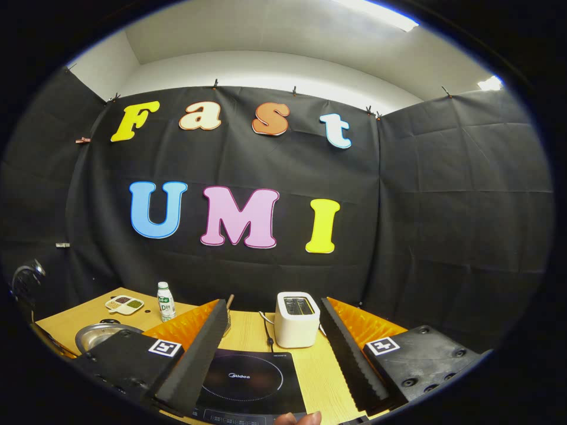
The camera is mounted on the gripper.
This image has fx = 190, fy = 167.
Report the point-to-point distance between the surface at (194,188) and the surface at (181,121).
48.1 centimeters
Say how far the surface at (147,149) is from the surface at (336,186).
108.7 centimeters
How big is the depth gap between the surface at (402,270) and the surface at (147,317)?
36.0 centimeters
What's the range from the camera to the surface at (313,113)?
110.3 centimeters
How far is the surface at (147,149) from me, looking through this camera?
79.2 centimeters
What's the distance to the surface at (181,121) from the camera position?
86.6 centimeters
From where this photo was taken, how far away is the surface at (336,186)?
105.0 centimeters
